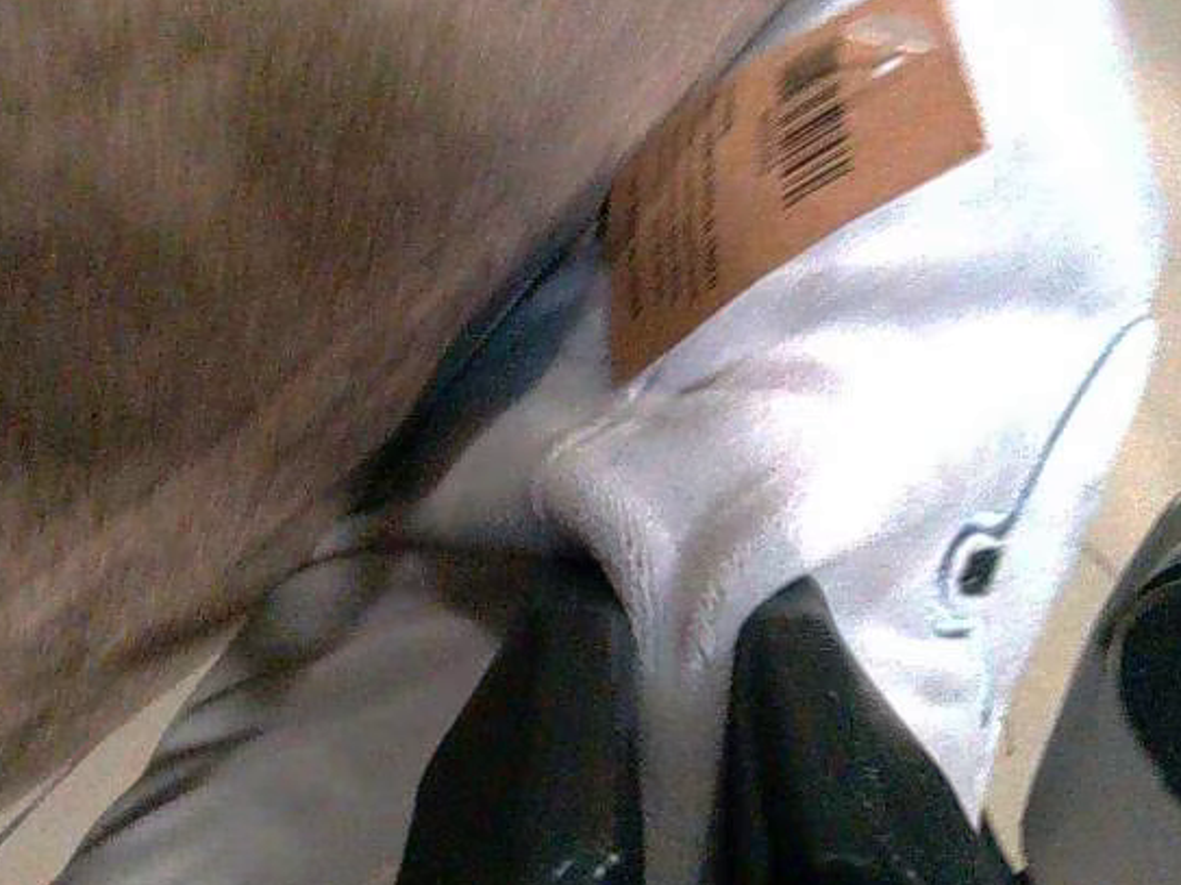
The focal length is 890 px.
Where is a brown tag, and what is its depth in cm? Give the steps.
Position in the image: (834, 122)
Edge pixels: (614, 268), (956, 47)
Apparent span = √((956 - 614)² + (268 - 47)²) = 407 px
Actual span ≈ 5.5 cm
Depth = focal length · actual span / apparent span = 890 · 5.5 / 407 = 12.0 cm
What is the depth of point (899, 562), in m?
0.103
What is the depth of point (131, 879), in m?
0.104
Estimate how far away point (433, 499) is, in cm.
12.8
